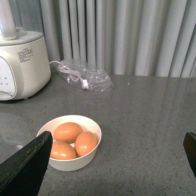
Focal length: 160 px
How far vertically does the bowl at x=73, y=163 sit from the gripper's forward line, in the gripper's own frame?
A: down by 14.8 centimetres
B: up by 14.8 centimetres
A

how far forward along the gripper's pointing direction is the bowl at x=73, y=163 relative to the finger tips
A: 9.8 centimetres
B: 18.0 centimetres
A

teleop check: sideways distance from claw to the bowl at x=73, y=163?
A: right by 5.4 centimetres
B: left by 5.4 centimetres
B

